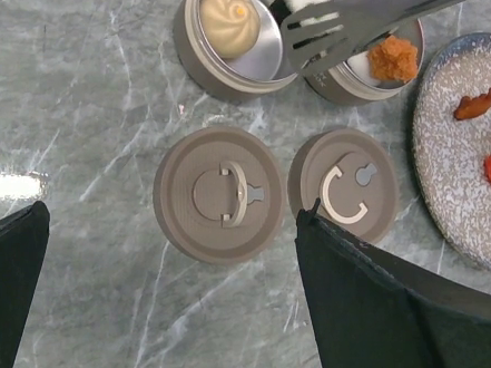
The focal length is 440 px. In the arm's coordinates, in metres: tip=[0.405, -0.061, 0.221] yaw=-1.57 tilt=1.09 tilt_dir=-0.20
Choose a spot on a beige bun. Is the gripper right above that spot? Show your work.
Beige bun: pixel (229, 18)
Where the gripper would land: (87, 230)
Offset right in the image ≈ 0.099 m
Offset up in the image ≈ 0.171 m
Image right, in the arm's axes = (cos(yaw), sin(yaw)) = (cos(-1.57), sin(-1.57)) = (0.001, -1.000)
Image up, in the arm's axes = (-sin(yaw), cos(yaw)) = (1.000, 0.001)
Move = offset right × image right + offset up × image up = 0.099 × (0.001, -1.000) + 0.171 × (1.000, 0.001) = (0.171, -0.099) m
New position = tip + move = (0.405, -0.061) + (0.171, -0.099) = (0.576, -0.160) m
Distance to move = √(0.171² + (-0.099)²) = 0.198 m
Lined up (within 0.02 m)? 0.198 ≥ 0.02, so no
